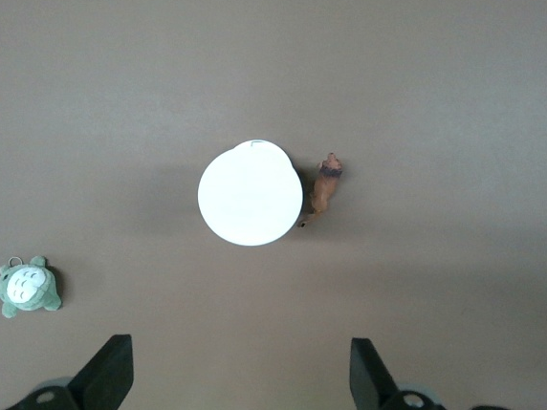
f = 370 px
**Question:** Camera distance of the spot at pixel (138,406)? Roughly is fine. Reply in plain English.
**Answer:** That's 676 mm.

**Question:** does the spot at pixel (365,250) exceed 1000 mm in distance from the camera
Yes or no?
**Answer:** No.

**Question:** Find the distance between the spot at pixel (346,183) and the camera. Roughly is fine. Reply in plain English.
**Answer:** Maybe 630 mm.

**Question:** what's the real distance the spot at pixel (261,105) to the spot at pixel (138,406)
Roughly is fine. Reply in plain English.
**Answer:** I'd say 597 mm.

